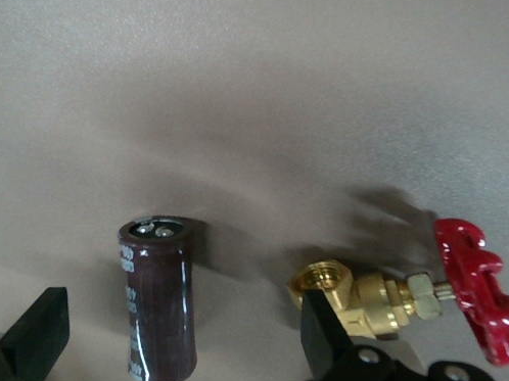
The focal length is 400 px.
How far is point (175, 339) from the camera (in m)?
0.154
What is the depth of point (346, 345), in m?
0.113
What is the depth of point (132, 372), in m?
0.159
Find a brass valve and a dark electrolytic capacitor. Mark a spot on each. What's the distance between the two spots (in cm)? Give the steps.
Brass valve: pixel (373, 304), depth ≈ 14.9 cm
Dark electrolytic capacitor: pixel (155, 243), depth ≈ 14.7 cm
Difference in the image plane ≈ 8.5 cm
Depth difference = 14.9 − 14.7 = 0.2 cm
Total distance = √(difference in the image plane² + depth difference²) = √(8.5² + 0.2²) = 8.5 cm
